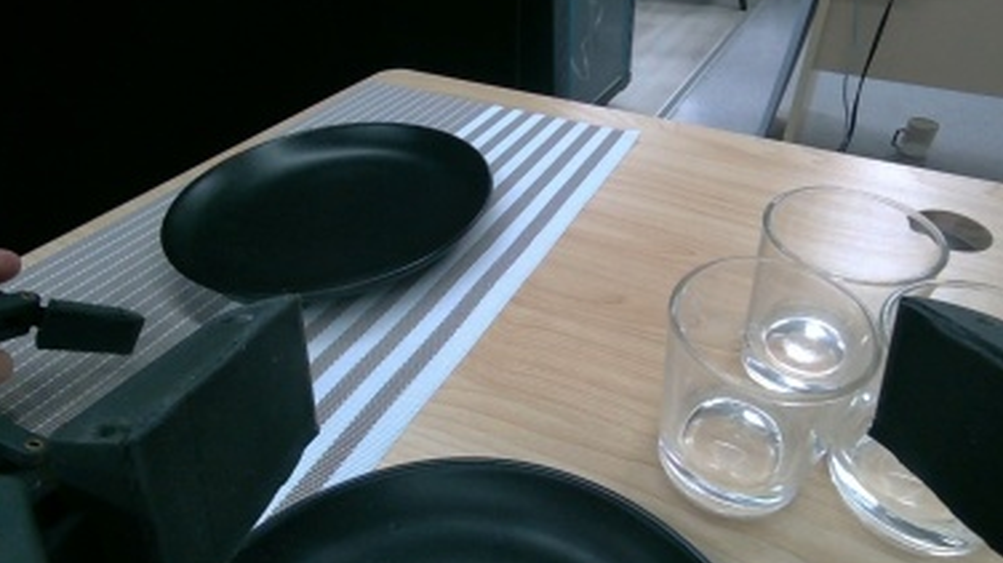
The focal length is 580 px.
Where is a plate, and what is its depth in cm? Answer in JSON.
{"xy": [337, 206], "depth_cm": 41.4}
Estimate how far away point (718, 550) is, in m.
0.229
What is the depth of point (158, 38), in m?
1.032
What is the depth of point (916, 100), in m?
2.086
